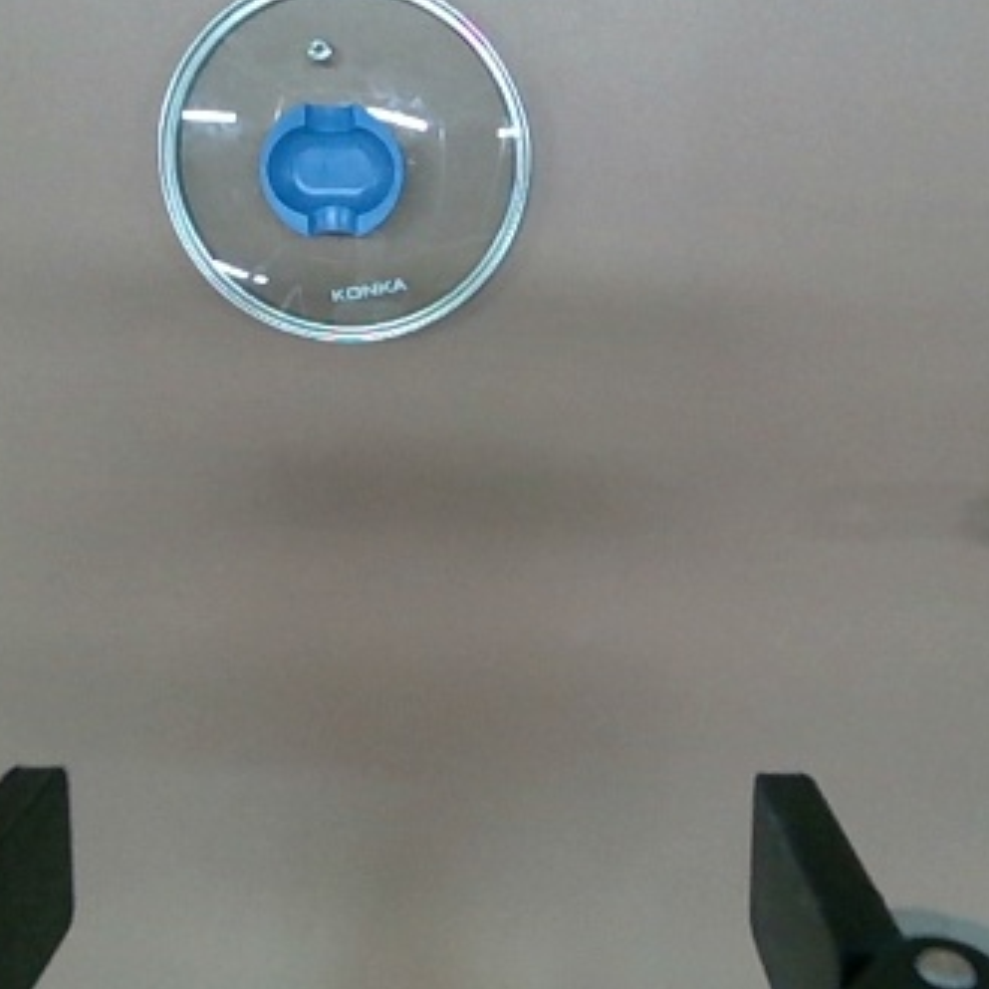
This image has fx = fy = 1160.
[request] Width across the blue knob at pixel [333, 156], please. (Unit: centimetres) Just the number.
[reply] 6.0
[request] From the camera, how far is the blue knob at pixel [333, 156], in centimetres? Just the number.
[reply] 48.8
